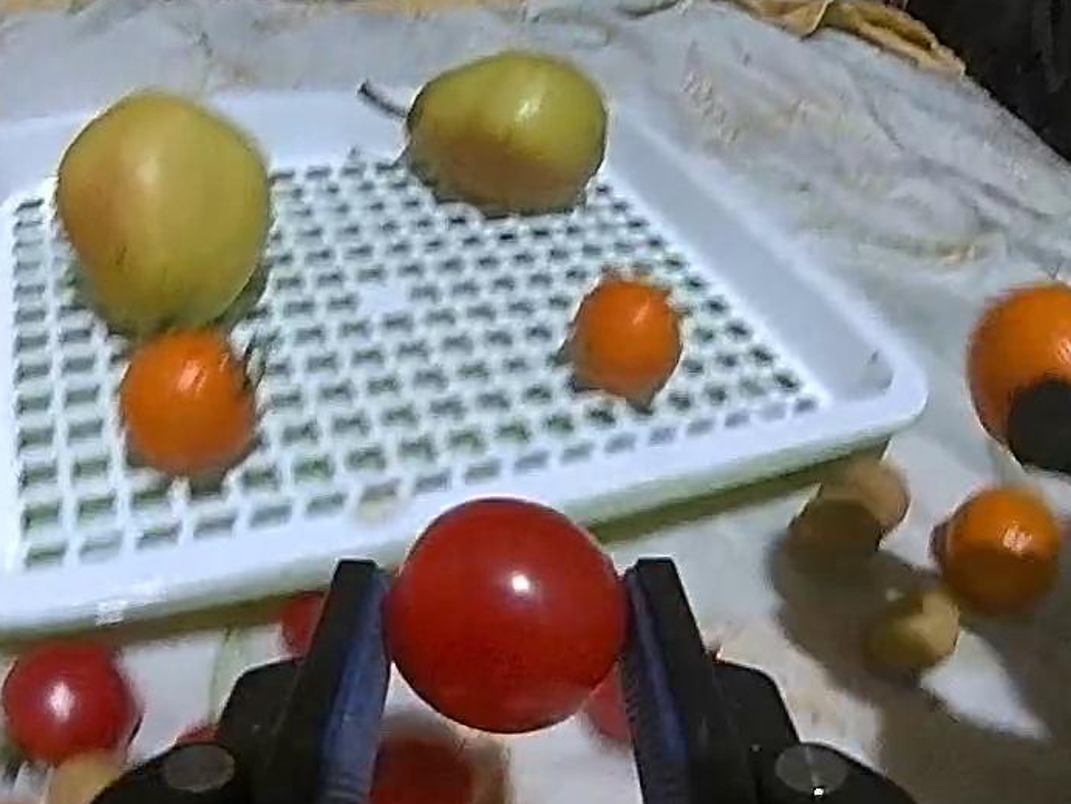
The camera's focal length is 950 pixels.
Would tapping the white slotted tray @ (839, 362) from the left move it closer to the middle of the image?
Answer:
No.
If the robot was trying to centre the white slotted tray @ (839, 362), did its aim overshoot to the right?
Answer:
No.
